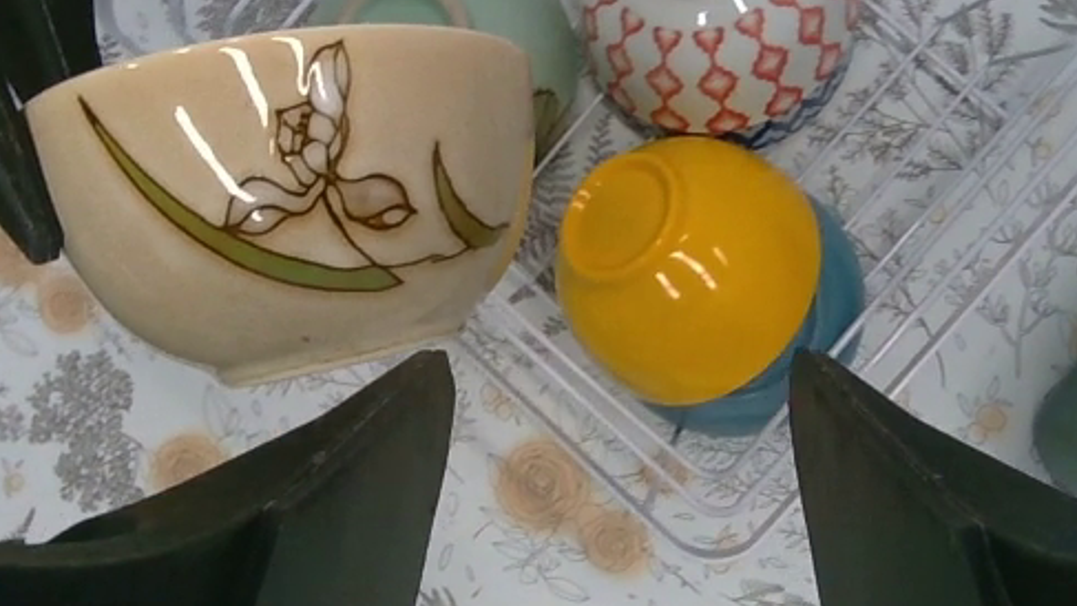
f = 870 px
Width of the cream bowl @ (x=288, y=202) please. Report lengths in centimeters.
6.9 centimeters

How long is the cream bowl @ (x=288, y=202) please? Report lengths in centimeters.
9.7 centimeters

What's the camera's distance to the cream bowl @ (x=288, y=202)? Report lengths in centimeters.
16.2 centimeters

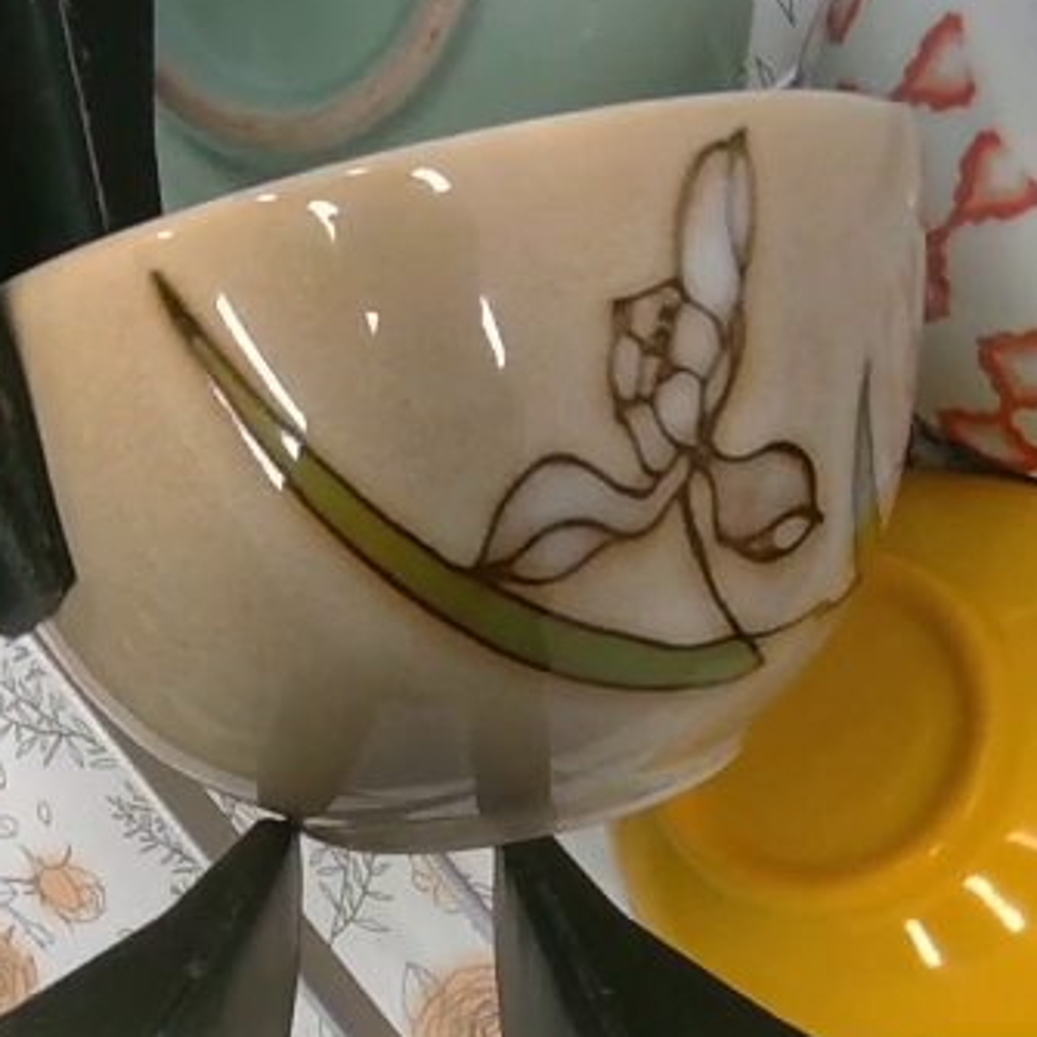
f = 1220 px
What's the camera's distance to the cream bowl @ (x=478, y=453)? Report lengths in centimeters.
10.1 centimeters

